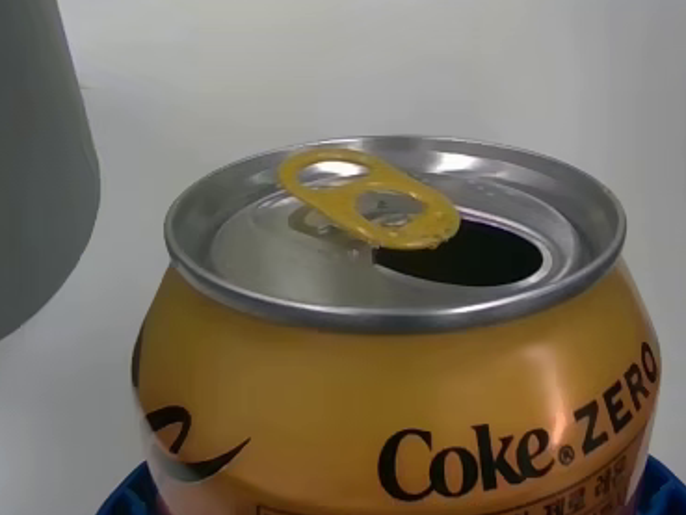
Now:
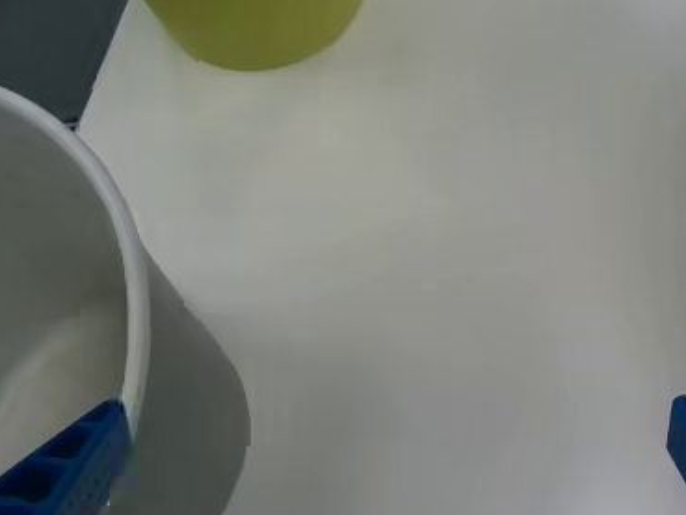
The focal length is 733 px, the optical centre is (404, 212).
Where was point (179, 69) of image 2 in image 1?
out of view
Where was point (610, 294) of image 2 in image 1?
[547, 126]
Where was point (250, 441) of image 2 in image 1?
[94, 228]
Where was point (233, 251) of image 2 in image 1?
[107, 20]
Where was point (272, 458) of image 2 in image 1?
[120, 250]
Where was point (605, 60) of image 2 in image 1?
out of view
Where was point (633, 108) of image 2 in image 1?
out of view
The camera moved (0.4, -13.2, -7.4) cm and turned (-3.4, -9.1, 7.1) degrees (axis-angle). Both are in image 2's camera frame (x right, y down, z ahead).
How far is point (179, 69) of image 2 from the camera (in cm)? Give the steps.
Same point in image 1: out of view, so can't triangulate
Depth by eye ≈ 52.0 cm
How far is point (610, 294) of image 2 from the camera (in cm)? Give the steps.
Same point in image 1: (547, 126)
Lens distortion: small
Without the rotation = (547, 126) rotated by (3.4, 9.1, -7.1) degrees = (659, 51)
Disparity in y = 51 − 294 = -243 px
Pixels from centre = 51 − 212 = -161 px
Depth = (focal length × move down − pixels from centre × move ahead) ÷ disparity = (733 × (-13.2) − (-161) × (-7.4)) ÷ (-243) = (-9675.6 − 1191.4) ÷ (-243) = -10867 ÷ (-243) = 44.7 cm
